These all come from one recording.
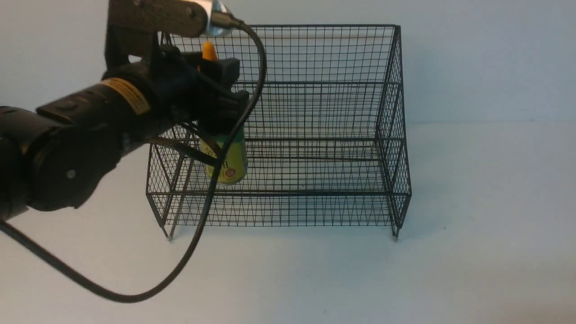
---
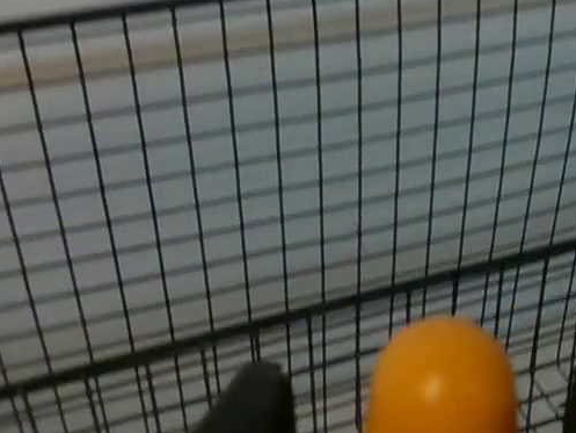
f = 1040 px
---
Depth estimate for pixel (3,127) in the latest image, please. 34.3 cm
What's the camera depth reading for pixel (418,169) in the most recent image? 40.5 cm
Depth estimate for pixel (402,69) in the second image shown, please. 37.4 cm
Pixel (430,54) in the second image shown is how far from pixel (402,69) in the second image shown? 1.1 cm
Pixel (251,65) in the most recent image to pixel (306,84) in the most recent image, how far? 2.2 cm
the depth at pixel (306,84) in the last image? 36.5 cm
